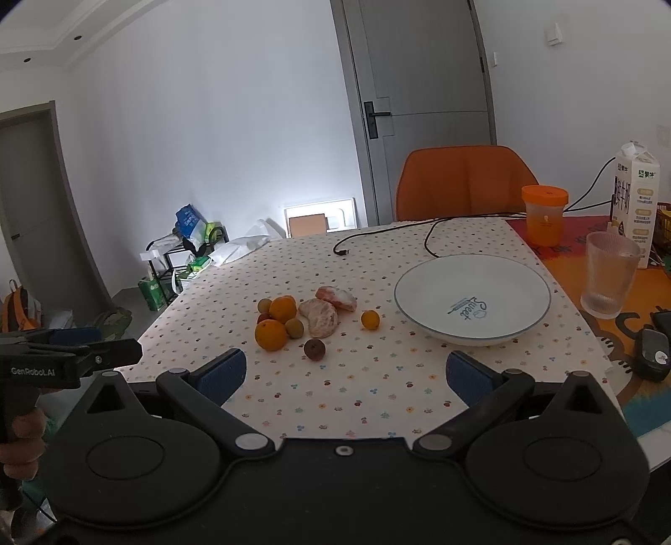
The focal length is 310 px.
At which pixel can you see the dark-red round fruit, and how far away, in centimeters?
(315, 349), 35.5 centimeters

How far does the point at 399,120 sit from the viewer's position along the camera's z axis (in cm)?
167.1

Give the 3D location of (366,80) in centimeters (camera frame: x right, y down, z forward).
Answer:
(12.8, -115.2, 157.0)

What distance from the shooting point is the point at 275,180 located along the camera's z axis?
6.282 ft

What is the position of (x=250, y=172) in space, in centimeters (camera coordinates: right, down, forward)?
(-61.1, -68.1, 189.7)

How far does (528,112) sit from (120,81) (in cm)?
272.3

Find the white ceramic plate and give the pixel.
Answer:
(503, 336)

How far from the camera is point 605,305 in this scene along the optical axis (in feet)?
0.999

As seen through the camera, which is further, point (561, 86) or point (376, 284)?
point (561, 86)

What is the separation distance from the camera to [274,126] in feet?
5.745

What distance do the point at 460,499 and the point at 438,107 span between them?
6.429 ft

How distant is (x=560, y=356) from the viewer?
0.918ft

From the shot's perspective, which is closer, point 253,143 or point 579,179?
point 579,179

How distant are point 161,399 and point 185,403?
1.5 cm

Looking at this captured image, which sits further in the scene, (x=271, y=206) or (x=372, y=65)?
(x=271, y=206)

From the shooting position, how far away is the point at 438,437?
5.8cm

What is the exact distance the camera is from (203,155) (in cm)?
185.4

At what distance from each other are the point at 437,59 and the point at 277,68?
3.167 feet

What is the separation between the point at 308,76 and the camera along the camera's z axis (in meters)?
1.593
